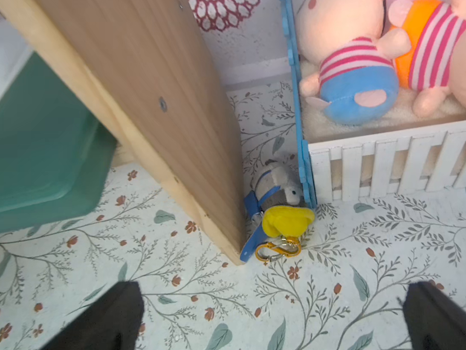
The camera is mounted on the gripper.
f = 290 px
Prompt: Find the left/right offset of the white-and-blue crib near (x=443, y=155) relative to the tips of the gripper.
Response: 16.6cm to the right, more or less.

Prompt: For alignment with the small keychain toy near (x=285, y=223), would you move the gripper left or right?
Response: The small keychain toy near (x=285, y=223)? right.

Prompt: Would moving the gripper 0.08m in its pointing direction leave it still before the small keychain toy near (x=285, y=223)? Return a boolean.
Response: True

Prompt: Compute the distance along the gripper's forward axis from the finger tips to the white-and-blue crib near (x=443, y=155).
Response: 18.2cm along the approach axis.

